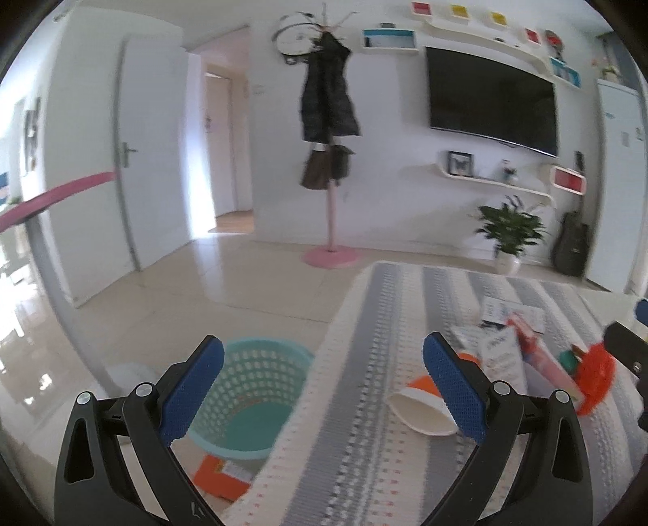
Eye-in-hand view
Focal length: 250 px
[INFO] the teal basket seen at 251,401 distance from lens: 0.5 meters.
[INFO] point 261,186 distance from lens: 1.9 meters.
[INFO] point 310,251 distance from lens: 1.8 meters.
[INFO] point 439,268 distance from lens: 0.6 meters.
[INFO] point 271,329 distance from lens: 1.0 meters.
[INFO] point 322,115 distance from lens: 1.2 meters.
